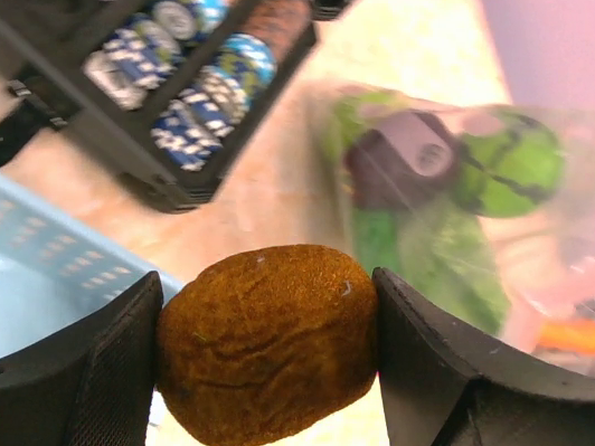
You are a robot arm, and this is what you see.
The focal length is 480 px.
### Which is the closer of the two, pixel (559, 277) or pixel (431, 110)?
pixel (559, 277)

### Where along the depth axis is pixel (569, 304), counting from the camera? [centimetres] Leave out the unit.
20.1

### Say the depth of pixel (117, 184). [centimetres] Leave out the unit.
31.3

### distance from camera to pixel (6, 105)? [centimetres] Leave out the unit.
27.4

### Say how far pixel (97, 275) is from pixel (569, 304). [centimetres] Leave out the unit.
22.1

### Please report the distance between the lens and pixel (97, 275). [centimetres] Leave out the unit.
24.9

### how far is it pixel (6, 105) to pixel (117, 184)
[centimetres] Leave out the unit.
8.0

